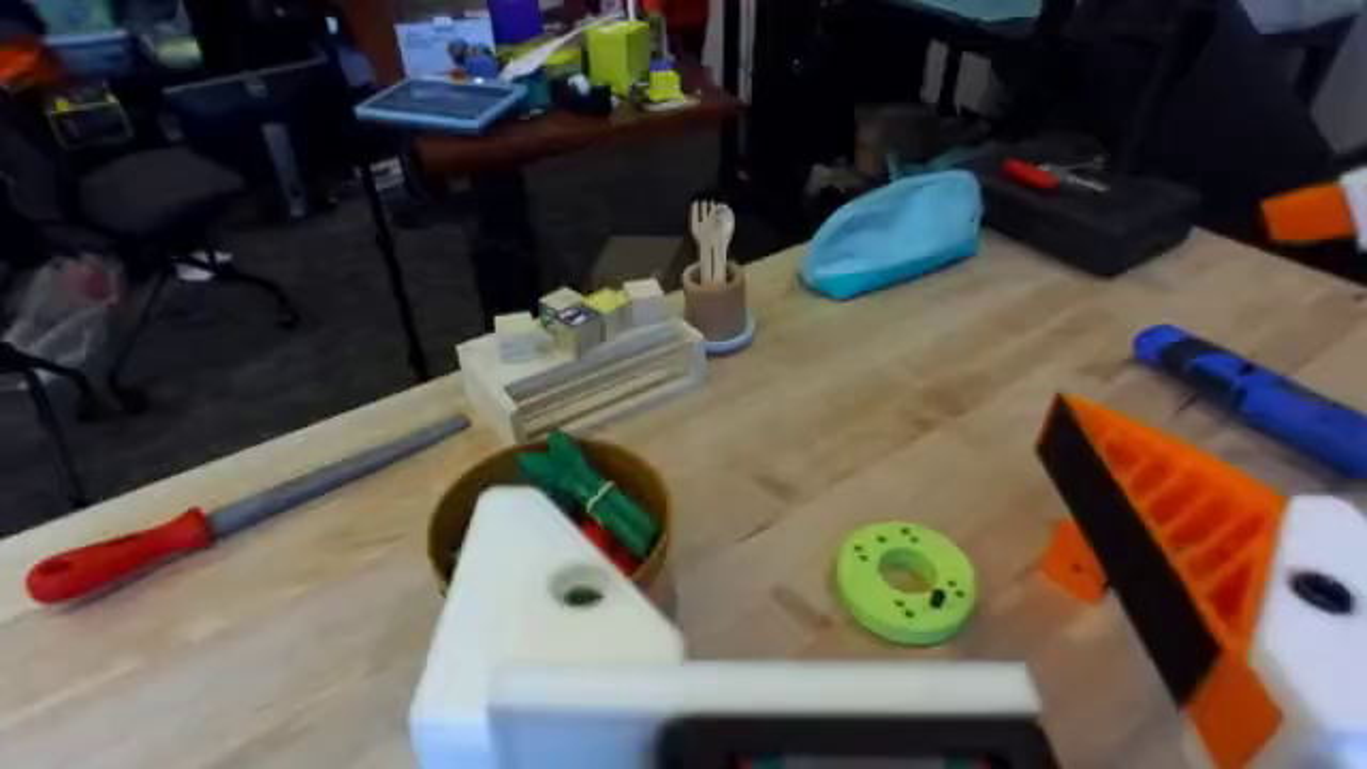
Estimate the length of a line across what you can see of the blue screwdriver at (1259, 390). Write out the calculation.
Real size ≈ 4.6 cm
Edges: (1244, 421), (1270, 369)
Apparent size = √((1270 - 1244)² + (421 - 369)²) = 58 px
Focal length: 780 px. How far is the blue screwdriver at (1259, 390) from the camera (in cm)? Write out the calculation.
Distance = focal length × real size / apparent size = 780 × 4.6 / 58 = 61.9 cm
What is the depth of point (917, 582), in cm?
51.4
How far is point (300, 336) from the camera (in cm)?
235.5
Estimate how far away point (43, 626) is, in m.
0.506
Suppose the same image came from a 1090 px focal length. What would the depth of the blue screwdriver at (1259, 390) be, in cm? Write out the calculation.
Distance = focal length × real size / apparent size = 1090 × 4.6 / 58 = 86.4 cm
